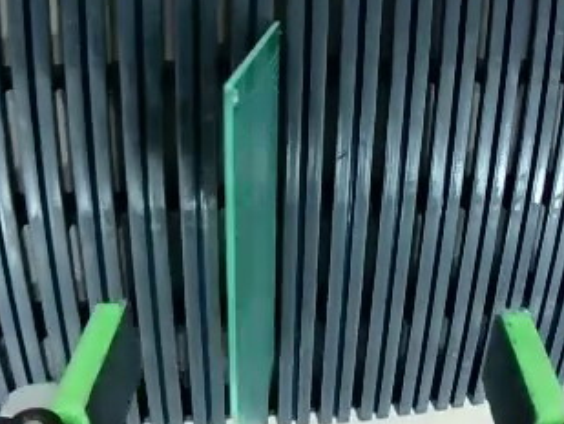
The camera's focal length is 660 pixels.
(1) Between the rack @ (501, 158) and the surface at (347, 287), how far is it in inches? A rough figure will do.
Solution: approx. 3 in
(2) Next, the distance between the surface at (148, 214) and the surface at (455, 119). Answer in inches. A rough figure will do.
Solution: approx. 4 in
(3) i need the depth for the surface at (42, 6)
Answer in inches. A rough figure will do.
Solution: approx. 7 in
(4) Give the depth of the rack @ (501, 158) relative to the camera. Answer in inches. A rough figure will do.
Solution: approx. 8 in
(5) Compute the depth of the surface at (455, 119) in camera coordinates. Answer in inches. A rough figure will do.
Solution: approx. 8 in
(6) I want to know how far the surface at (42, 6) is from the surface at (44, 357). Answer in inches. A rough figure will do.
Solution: approx. 5 in
